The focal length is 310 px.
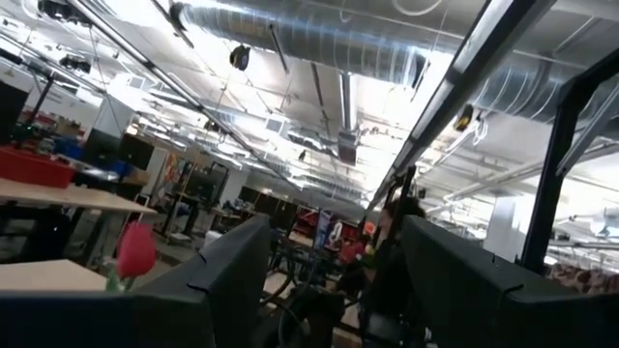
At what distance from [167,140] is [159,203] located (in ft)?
3.715

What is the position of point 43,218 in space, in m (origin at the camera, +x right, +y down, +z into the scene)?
(-2.503, 0.395, 2.889)

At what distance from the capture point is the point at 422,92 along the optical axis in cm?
257.3

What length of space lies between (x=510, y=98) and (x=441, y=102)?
692mm

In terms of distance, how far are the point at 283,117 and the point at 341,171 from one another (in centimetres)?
143.4

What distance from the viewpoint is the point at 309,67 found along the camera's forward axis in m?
3.737

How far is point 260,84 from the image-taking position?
458.6 centimetres

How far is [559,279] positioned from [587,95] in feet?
9.964

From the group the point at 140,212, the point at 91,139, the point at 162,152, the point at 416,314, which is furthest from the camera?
the point at 162,152

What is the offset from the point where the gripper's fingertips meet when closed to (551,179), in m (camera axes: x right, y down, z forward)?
(0.555, -0.013, 0.619)

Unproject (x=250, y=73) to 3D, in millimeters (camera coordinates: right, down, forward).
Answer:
(-854, -1427, 4345)

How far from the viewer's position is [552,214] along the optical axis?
2.334ft

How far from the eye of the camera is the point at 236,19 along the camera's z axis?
2560 mm

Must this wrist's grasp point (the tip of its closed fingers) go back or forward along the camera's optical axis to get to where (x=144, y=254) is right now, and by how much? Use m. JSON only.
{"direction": "forward", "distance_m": 0.159}

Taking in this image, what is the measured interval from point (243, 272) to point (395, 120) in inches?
167.31

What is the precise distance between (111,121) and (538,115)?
18.236ft

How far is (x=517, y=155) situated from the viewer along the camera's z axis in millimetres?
3957

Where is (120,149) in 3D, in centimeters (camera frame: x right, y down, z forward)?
(-240.6, -34.4, 391.7)

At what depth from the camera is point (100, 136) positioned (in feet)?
12.197

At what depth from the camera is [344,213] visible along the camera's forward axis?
18.668ft

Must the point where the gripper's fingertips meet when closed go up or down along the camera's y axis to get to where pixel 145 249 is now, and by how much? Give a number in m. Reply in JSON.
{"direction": "down", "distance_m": 0.045}

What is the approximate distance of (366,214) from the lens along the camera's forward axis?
5667mm

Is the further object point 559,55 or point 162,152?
point 162,152

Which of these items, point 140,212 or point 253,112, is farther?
point 253,112

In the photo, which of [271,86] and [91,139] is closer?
[91,139]

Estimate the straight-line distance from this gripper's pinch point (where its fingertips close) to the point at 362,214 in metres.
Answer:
5.672

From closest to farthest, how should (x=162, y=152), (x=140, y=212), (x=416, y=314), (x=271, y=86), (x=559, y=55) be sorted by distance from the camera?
(x=416, y=314), (x=559, y=55), (x=140, y=212), (x=271, y=86), (x=162, y=152)
